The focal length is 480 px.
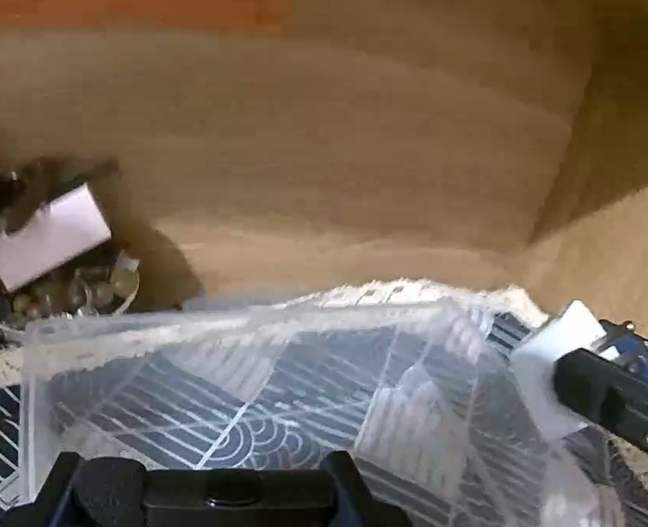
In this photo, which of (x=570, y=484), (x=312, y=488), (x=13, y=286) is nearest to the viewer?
(x=312, y=488)

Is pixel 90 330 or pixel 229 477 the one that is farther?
pixel 90 330

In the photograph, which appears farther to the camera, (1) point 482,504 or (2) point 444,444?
(2) point 444,444

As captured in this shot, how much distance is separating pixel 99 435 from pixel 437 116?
34.6cm

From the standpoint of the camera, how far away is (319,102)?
33.9 cm

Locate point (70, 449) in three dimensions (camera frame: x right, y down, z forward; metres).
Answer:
(-0.133, 0.098, 0.214)

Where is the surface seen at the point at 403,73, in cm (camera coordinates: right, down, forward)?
(6.8, -14.8, 35.0)

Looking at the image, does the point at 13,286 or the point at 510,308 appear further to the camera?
the point at 510,308

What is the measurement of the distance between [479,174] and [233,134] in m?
0.234

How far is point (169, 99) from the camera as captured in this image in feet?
0.969

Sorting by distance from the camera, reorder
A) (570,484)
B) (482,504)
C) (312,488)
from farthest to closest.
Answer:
(570,484), (482,504), (312,488)

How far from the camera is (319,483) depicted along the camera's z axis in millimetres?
103

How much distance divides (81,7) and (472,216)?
376 millimetres

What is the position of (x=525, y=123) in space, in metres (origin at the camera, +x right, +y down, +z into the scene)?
(0.198, -0.137, 0.418)

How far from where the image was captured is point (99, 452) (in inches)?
8.63

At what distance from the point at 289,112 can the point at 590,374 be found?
10.68 inches

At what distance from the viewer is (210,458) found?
24.0 centimetres

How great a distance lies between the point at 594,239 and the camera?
424 millimetres

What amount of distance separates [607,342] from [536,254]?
367mm

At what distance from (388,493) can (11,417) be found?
220mm

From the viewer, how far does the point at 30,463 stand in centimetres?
13.4

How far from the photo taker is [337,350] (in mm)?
346

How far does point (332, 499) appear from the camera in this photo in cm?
10.0
